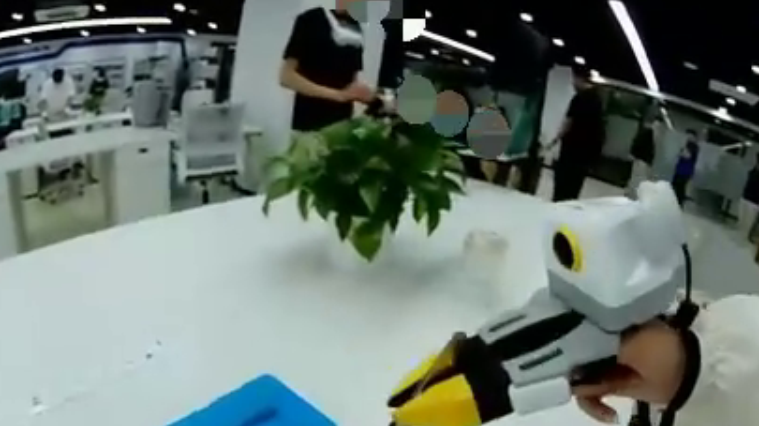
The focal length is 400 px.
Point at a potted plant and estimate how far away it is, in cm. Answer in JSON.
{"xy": [357, 173], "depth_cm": 66.8}
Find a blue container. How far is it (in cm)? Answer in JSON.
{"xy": [261, 417], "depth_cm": 41.9}
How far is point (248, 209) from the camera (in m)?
1.074
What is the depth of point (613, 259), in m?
0.184
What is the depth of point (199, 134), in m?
2.349
